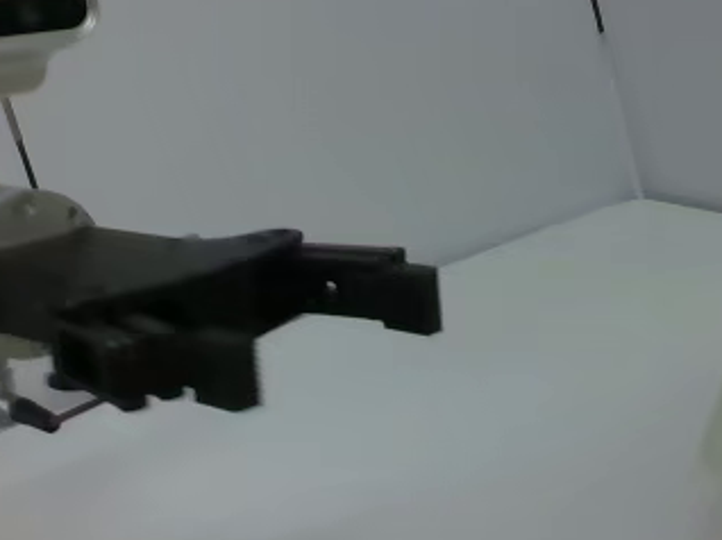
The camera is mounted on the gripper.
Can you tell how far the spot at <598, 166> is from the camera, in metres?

0.973 m

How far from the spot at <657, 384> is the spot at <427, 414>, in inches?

4.5 in

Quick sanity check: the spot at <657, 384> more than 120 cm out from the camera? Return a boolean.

false

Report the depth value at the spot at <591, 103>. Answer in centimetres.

96.3 cm

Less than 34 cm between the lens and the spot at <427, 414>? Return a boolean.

false

